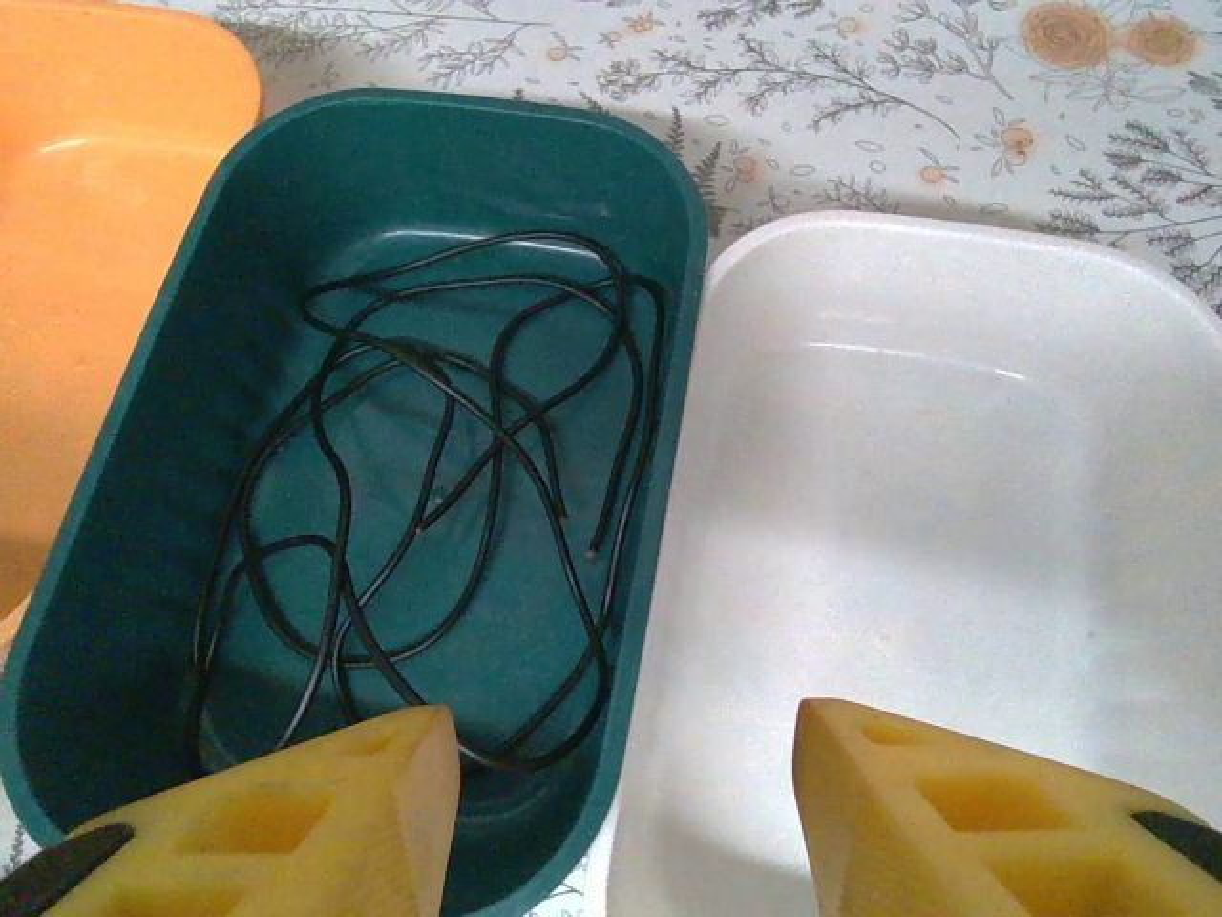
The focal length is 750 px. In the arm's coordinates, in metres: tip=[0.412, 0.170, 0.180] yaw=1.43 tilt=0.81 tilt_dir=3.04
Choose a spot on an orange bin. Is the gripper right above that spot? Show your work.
Orange bin: at (125, 100)
Going straight down, the gripper lands at: (643, 747)
Gap right in the picture ≈ -0.209 m
Gap up in the picture ≈ 0.256 m
Picture right, in the arm's axes = (cos(yaw), sin(yaw)) = (cos(1.43), sin(1.43)) = (0.140, 0.990)
Picture up, in the arm's axes = (-sin(yaw), cos(yaw)) = (-0.990, 0.140)
Move = gap right × picture right + gap up × picture up = -0.209 × (0.140, 0.990) + 0.256 × (-0.990, 0.140) = (-0.283, -0.171) m
Goal = tip + move = (0.412, 0.170) + (-0.283, -0.171) = (0.129, -0.001) m
Distance to move = √((-0.283)² + (-0.171)²) = 0.331 m
Lined up (within 0.02 m)? 0.331 ≥ 0.02, so no
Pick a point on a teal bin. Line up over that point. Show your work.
Teal bin: at (363, 180)
Going straight down, the gripper lands at: (643, 747)
Gap right in the picture ≈ -0.097 m
Gap up in the picture ≈ 0.197 m
Picture right, in the arm's axes = (cos(yaw), sin(yaw)) = (cos(1.43), sin(1.43)) = (0.140, 0.990)
Picture up, in the arm's axes = (-sin(yaw), cos(yaw)) = (-0.990, 0.140)
Move = gap right × picture right + gap up × picture up = -0.097 × (0.140, 0.990) + 0.197 × (-0.990, 0.140) = (-0.209, -0.068) m
Goal = tip + move = (0.412, 0.170) + (-0.209, -0.068) = (0.203, 0.102) m
Distance to move = √((-0.209)² + (-0.068)²) = 0.220 m
Already lined up (within 0.02 m)? 0.220 ≥ 0.02, so no
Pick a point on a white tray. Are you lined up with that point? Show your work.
White tray: at (944, 516)
Going straight down, the gripper lands at: (643, 747)
Gap right in the picture ≈ 0.109 m
Gap up in the picture ≈ 0.074 m
Picture right, in the arm's axes = (cos(yaw), sin(yaw)) = (cos(1.43), sin(1.43)) = (0.140, 0.990)
Picture up, in the arm's axes = (-sin(yaw), cos(yaw)) = (-0.990, 0.140)
Move = gap right × picture right + gap up × picture up = 0.109 × (0.140, 0.990) + 0.074 × (-0.990, 0.140) = (-0.058, 0.118) m
Goal = tip + move = (0.412, 0.170) + (-0.058, 0.118) = (0.354, 0.288) m
Distance to move = √((-0.058)² + 0.118²) = 0.131 m
Lined up (within 0.02 m)? 0.131 ≥ 0.02, so no
